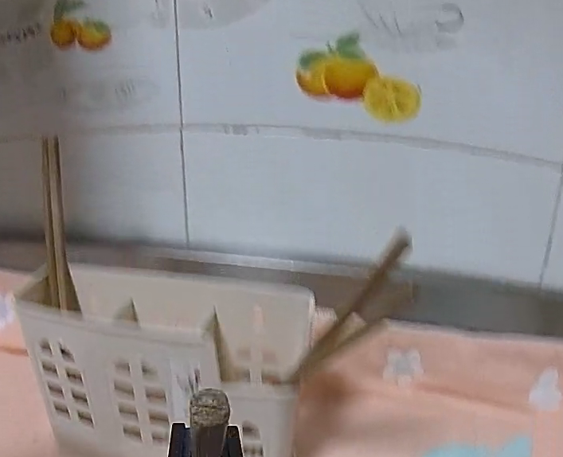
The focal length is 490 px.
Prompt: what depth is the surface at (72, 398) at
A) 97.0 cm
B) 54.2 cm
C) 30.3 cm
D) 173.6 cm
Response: C

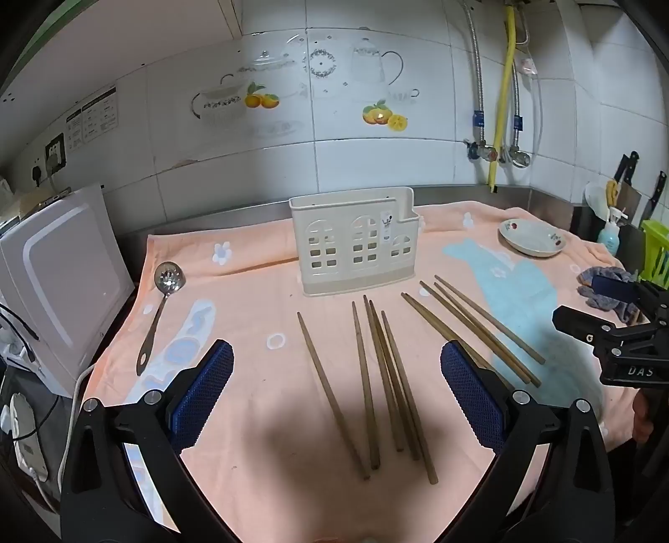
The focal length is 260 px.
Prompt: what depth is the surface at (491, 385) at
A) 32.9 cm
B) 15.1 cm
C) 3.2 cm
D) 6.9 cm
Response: D

